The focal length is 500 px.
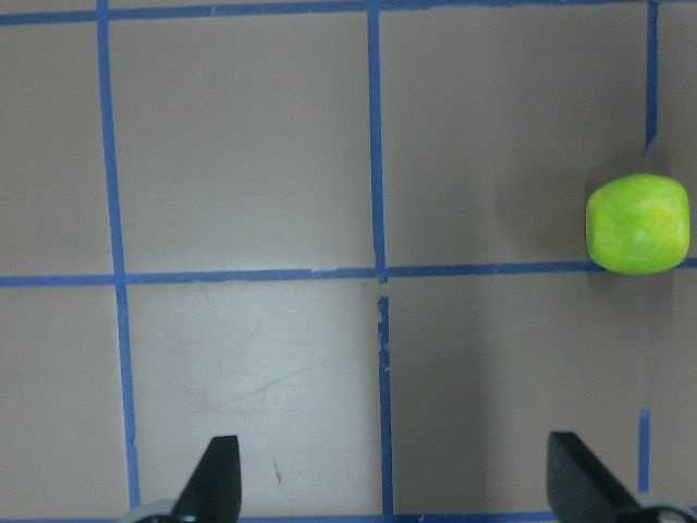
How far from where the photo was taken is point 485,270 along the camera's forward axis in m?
0.457

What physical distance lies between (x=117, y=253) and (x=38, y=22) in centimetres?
21.3

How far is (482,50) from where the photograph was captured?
44.1 cm

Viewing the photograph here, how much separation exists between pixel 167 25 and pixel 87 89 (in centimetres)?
9.1

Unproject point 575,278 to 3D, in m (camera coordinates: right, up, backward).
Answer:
(0.203, -0.013, -0.458)

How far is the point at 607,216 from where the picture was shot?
1.307 ft

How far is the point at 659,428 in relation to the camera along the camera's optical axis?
0.468 meters

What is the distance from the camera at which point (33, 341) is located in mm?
467

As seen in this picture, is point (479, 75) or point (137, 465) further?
point (137, 465)

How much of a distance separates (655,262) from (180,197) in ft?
1.308

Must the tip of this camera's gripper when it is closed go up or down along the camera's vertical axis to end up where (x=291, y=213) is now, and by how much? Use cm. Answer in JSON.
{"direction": "up", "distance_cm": 10.3}

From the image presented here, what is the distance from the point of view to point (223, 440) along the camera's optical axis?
0.143 meters

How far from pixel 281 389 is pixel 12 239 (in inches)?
11.07

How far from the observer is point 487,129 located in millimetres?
447

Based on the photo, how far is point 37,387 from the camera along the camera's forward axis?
0.470 m

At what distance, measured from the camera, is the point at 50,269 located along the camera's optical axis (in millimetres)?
461

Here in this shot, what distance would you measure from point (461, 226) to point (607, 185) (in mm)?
121

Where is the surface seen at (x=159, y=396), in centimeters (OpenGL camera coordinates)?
(-17.9, -12.3, -47.0)

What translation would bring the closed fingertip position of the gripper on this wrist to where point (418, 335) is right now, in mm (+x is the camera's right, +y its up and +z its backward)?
(49, -8, -303)

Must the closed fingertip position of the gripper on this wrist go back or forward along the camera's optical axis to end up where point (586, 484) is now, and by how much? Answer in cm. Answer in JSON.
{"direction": "back", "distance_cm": 4.0}

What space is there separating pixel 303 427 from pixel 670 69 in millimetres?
460

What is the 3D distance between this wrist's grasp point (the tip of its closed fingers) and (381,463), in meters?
0.339

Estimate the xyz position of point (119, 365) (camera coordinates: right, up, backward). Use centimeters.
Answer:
(-21.5, -9.5, -46.8)
